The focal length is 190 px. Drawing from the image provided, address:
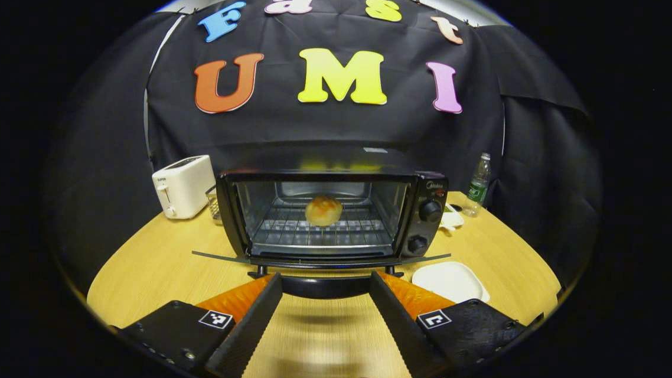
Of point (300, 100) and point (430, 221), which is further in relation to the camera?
point (300, 100)

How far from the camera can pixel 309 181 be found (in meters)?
0.225

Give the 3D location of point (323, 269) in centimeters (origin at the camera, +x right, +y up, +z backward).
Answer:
(-2.1, -15.5, -29.3)

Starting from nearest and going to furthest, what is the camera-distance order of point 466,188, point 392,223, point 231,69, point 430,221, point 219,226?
point 430,221 < point 392,223 < point 219,226 < point 231,69 < point 466,188

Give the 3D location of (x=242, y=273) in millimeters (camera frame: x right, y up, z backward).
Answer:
(-162, -168, -270)

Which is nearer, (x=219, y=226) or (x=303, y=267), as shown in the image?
(x=303, y=267)

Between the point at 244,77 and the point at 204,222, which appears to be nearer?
the point at 204,222

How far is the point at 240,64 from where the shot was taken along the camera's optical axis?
515mm

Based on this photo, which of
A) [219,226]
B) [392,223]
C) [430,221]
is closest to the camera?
[430,221]

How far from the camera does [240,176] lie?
0.725 feet

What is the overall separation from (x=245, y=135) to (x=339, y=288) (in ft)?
2.207

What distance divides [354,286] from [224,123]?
0.739m

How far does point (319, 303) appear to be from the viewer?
0.745 feet

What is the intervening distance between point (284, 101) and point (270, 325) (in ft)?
2.326

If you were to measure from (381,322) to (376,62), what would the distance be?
0.861 metres

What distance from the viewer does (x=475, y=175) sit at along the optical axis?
43.6 cm

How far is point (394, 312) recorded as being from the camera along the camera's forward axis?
3.37 inches

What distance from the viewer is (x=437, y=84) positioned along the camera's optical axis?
0.591 metres

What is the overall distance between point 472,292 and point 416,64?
2.877 feet

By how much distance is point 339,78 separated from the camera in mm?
582

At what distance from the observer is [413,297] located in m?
0.093

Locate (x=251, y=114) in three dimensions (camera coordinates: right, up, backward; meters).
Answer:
(-0.305, 0.314, -0.596)

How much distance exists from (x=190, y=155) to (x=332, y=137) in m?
0.606
